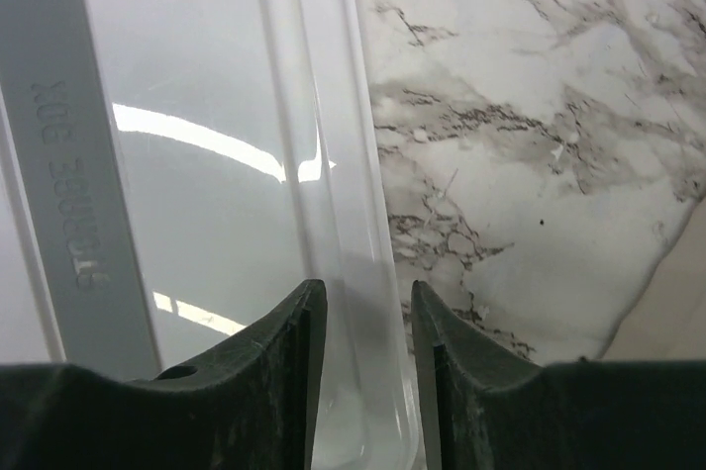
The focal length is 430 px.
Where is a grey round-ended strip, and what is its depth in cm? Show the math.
Position in the image: (38, 25)
Edges: (27, 195), (118, 175)
Span in the image = sqrt((118 - 27)^2 + (195 - 175)^2) = 93 px
Actual span: about 3.3 cm
Distance = focal length * actual span / span in the image = 430 * 3.3 / 93 = 15.3 cm
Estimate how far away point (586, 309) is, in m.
0.190
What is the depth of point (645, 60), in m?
0.183
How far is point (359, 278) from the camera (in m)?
0.179
